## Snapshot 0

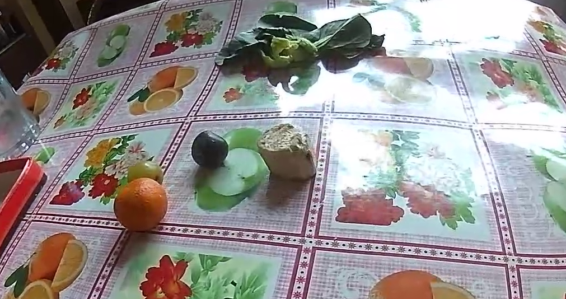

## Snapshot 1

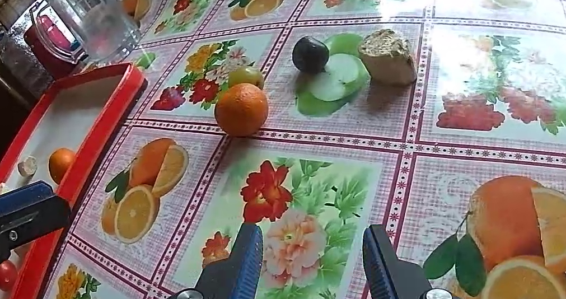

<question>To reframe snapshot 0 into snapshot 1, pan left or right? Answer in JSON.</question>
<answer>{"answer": "left"}</answer>
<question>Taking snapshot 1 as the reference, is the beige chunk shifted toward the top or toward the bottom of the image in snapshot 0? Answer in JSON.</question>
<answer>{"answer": "toward the bottom"}</answer>
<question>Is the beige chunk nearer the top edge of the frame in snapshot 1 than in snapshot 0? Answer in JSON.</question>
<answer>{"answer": "yes"}</answer>
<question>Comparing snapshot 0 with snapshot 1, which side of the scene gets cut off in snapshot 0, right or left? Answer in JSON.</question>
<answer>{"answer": "left"}</answer>
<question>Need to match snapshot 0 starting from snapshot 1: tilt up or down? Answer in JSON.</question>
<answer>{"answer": "up"}</answer>
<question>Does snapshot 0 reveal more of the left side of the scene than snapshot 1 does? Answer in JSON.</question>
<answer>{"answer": "no"}</answer>
